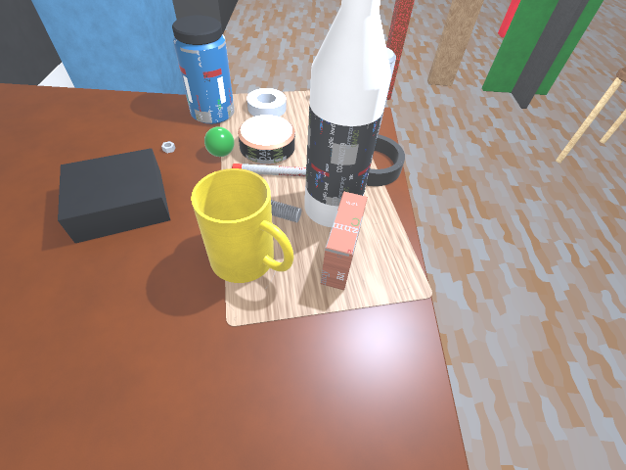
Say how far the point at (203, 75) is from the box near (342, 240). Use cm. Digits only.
34.3
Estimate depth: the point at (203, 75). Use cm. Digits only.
51.2
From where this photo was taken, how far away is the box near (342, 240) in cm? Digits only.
35.2
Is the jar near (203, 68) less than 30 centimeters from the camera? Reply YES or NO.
NO
